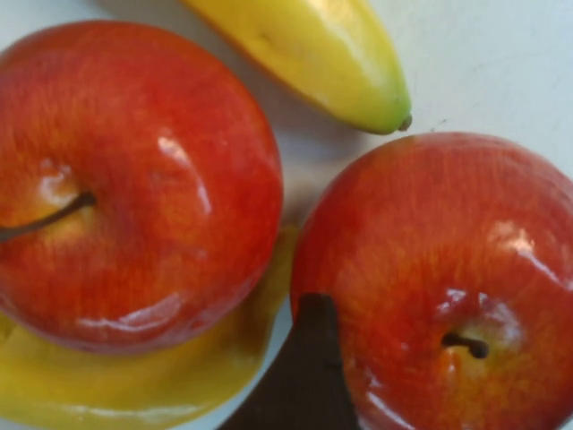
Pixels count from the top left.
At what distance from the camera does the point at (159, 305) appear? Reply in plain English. It's roughly 12.3 cm from the lens.
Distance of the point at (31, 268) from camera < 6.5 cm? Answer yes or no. No
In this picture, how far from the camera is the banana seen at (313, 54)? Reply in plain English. Depth: 14.6 cm.
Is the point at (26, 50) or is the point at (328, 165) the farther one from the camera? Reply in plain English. The point at (328, 165) is the farther one.
